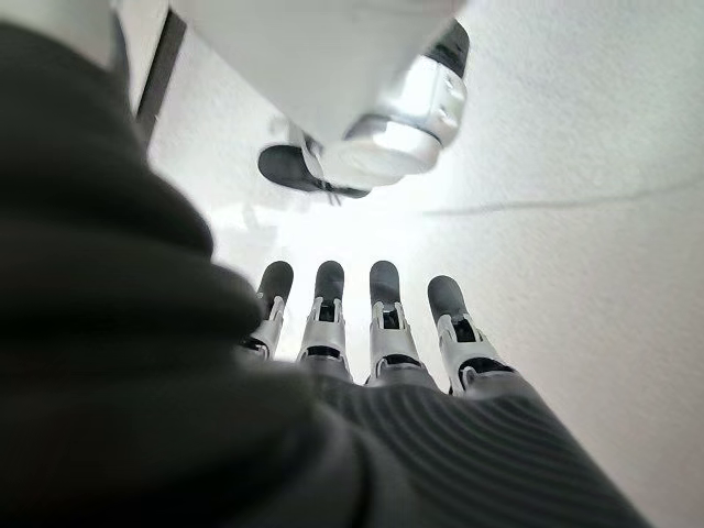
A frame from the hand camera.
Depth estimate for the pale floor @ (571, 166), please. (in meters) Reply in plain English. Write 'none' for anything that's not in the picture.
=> The pale floor @ (571, 166) sits about 0.545 m away.
